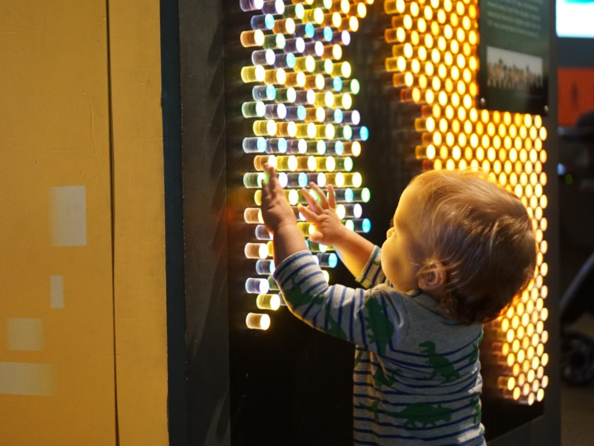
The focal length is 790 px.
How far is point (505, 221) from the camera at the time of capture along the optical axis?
1025mm

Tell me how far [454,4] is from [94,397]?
3.20ft

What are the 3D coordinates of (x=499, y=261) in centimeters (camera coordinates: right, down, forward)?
(26, 5, 102)

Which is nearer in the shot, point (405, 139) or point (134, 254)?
point (134, 254)

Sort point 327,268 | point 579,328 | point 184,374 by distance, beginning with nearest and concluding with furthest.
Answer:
point 184,374 → point 327,268 → point 579,328

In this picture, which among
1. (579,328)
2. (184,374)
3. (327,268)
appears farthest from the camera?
(579,328)

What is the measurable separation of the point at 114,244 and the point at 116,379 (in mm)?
177

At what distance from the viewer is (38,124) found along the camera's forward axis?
1091 mm

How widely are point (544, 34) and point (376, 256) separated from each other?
0.89m

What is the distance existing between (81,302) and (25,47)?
0.37 meters

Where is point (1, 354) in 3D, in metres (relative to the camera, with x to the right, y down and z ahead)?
(-0.43, 0.19, 1.15)

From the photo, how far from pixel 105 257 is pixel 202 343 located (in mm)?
174

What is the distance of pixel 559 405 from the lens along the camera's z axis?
6.25ft

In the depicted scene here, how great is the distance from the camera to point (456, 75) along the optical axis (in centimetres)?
149

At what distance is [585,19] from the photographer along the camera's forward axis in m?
4.38

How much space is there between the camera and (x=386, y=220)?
52.4 inches

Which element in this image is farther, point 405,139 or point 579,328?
point 579,328

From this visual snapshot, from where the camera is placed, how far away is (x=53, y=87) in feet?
3.54

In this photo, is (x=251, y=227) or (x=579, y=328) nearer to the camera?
(x=251, y=227)

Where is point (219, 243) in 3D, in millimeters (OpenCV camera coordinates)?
(-101, 27, 1019)

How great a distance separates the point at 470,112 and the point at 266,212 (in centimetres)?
67

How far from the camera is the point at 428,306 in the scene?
3.42ft

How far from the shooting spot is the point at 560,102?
433cm
